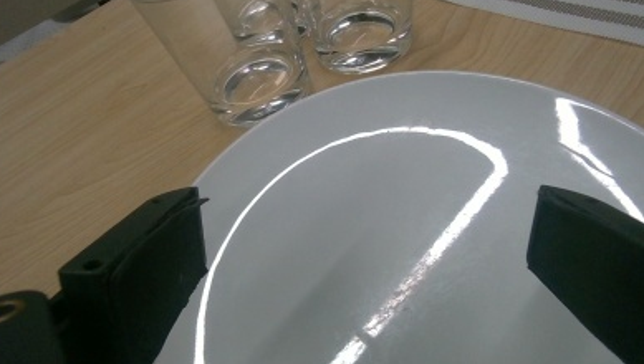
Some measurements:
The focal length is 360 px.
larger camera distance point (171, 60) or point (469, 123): point (171, 60)
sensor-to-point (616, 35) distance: 189mm
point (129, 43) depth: 314mm
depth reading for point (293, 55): 193mm
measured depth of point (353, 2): 196mm
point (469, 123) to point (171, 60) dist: 230mm
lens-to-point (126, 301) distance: 62mm
